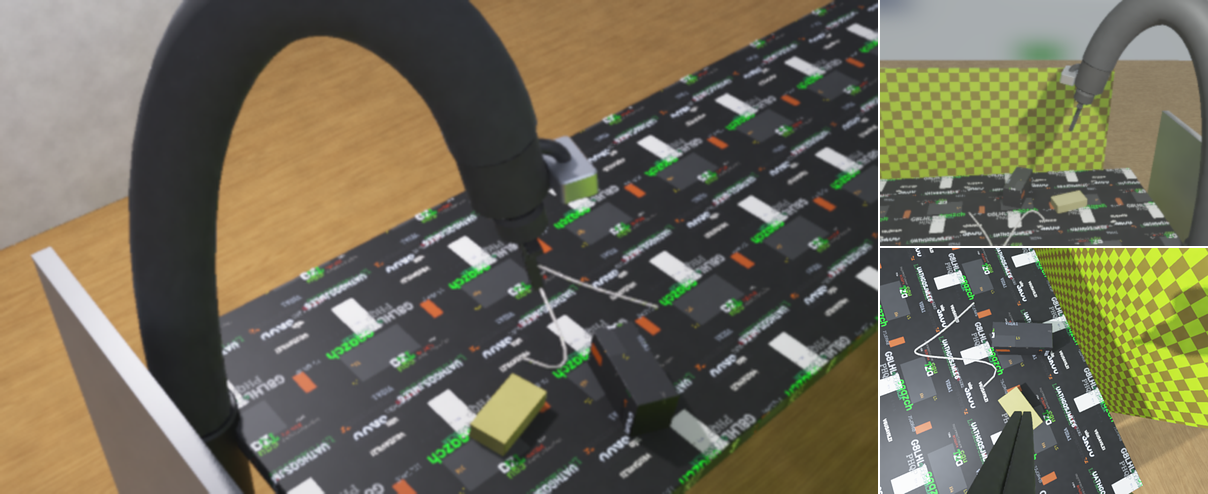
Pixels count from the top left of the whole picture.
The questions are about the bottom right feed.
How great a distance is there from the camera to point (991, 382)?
332mm

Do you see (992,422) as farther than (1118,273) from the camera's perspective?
No

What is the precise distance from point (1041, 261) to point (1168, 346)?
3.235ft

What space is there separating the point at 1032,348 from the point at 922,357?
9.18 inches

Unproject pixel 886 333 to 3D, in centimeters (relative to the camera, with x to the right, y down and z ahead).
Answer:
(-33.0, -7.8, 32.9)

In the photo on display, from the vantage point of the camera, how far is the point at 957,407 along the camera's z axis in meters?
0.32

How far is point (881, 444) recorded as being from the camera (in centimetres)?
29.4

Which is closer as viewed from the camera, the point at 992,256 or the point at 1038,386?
the point at 1038,386

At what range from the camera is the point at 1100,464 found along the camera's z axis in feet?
1.06

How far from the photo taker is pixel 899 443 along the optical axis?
0.974 feet

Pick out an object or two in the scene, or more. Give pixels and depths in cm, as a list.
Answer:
- box (1022, 338): 29.6 cm
- block (1019, 404): 30.8 cm

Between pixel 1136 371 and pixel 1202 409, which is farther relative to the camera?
pixel 1136 371

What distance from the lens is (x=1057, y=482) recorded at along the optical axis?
0.31m

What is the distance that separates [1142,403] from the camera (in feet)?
2.12

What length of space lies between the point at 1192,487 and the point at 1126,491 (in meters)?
1.09

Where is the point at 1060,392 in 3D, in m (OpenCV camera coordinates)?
(0.035, 0.047, 0.342)

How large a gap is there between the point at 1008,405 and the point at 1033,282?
0.974 ft

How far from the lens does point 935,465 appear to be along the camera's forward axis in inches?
11.67
